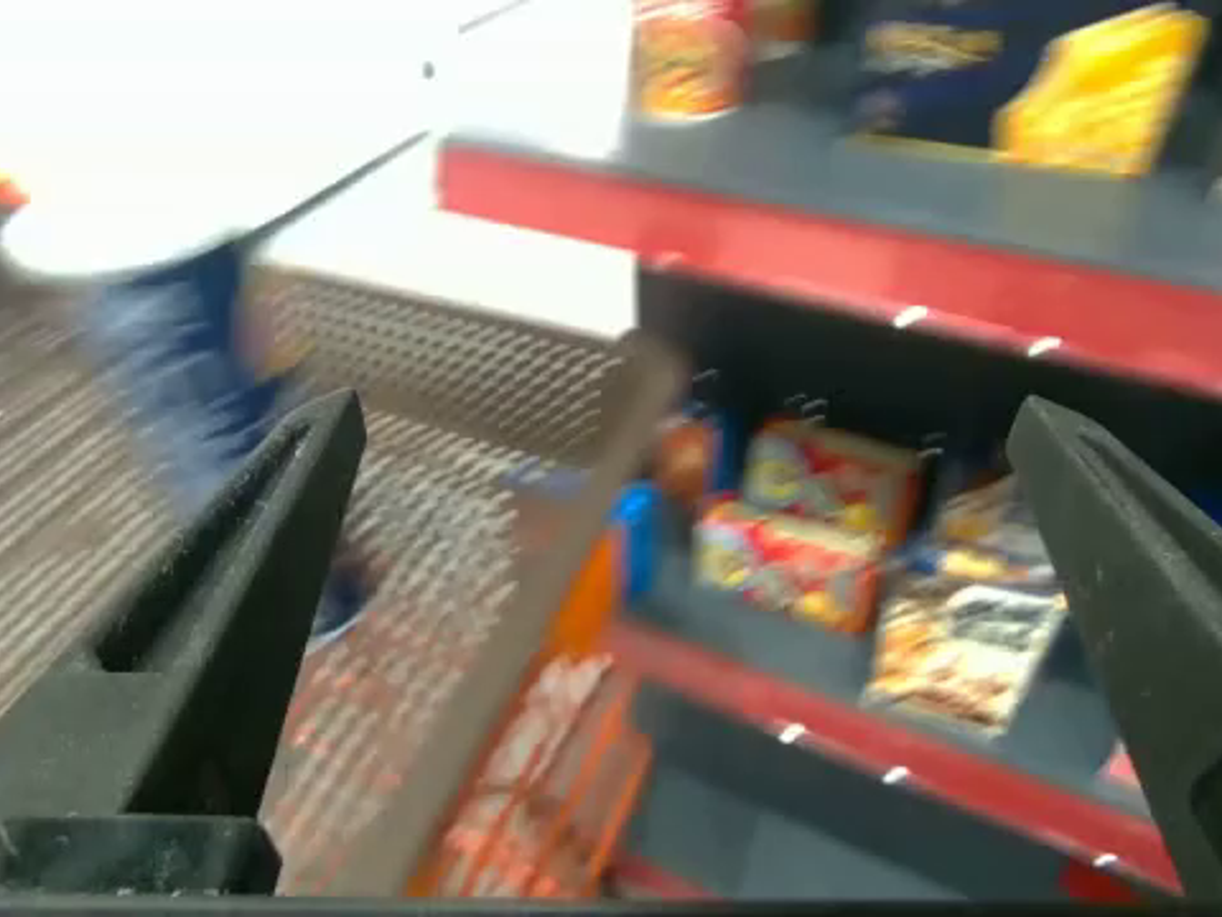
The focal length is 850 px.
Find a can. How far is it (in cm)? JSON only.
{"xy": [691, 47], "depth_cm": 49.9}
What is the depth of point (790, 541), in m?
0.719
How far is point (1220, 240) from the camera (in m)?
0.413
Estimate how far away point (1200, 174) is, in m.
0.454
